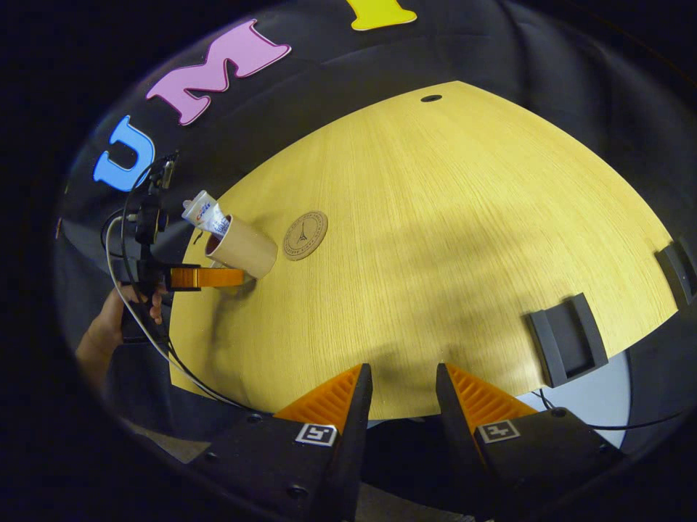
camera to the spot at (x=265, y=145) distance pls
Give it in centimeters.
About 62.3 cm.
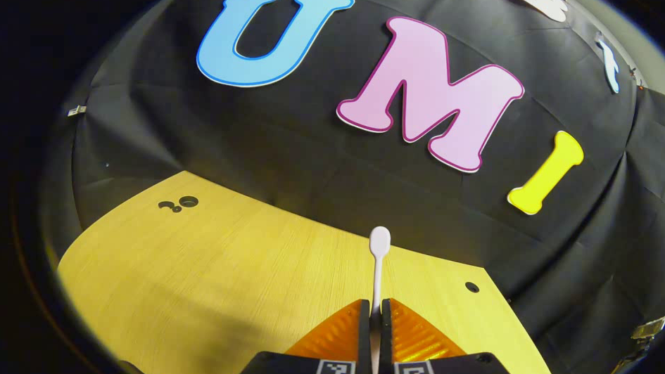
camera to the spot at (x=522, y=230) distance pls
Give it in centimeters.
About 48.9 cm.
